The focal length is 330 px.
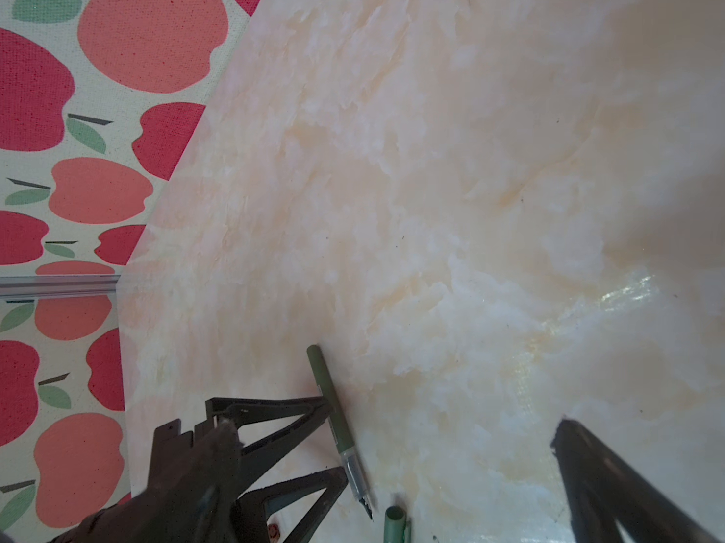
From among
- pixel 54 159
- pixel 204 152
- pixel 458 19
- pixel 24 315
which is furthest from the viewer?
pixel 24 315

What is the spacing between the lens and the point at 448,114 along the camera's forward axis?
0.633 ft

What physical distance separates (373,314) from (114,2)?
0.430 meters

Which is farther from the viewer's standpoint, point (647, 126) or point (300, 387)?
point (300, 387)

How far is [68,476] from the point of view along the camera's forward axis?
0.736 meters

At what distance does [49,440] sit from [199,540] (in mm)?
900

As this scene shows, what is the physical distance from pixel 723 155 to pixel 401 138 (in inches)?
6.38

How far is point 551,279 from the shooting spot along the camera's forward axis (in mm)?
154

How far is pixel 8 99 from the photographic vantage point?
44.6 cm

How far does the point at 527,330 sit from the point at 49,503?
934 millimetres

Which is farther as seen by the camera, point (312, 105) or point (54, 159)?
point (54, 159)

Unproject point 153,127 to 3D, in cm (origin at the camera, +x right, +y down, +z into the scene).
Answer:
(-31.2, -20.7, 52.4)

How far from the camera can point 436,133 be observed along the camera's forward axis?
199mm

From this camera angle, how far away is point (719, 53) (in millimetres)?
107

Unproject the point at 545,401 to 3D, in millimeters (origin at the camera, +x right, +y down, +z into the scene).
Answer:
(91, 60, 158)

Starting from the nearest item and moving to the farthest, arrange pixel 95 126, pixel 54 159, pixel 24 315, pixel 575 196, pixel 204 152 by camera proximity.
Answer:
pixel 575 196
pixel 204 152
pixel 95 126
pixel 54 159
pixel 24 315

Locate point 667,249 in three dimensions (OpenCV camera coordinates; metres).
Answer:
(0.125, -0.008, 0.121)

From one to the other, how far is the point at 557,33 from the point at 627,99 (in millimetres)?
49

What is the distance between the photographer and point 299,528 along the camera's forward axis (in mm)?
235

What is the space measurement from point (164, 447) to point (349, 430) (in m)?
0.118

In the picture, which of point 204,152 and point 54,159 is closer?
point 204,152

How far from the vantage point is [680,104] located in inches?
4.56

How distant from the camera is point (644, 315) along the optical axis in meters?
0.128
